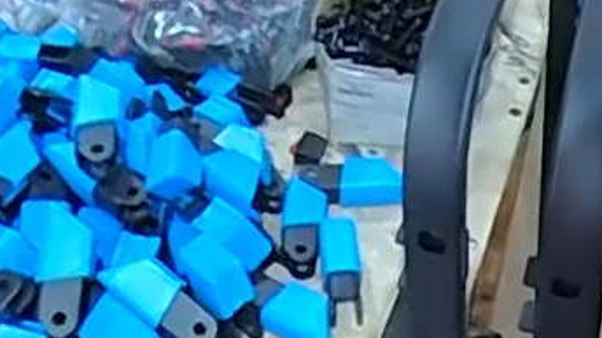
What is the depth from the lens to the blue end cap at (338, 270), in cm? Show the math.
Edge pixels: (349, 217), (359, 324)
Real size parallel to the image plane ≈ 8.1 cm
Size in pixels = √((359 - 349)² + (324 - 217)²) = 107 px
Focal length ≈ 980 px
Depth = focal length · real size / size in pixels = 980 · 8.1 / 107 = 74.2 cm
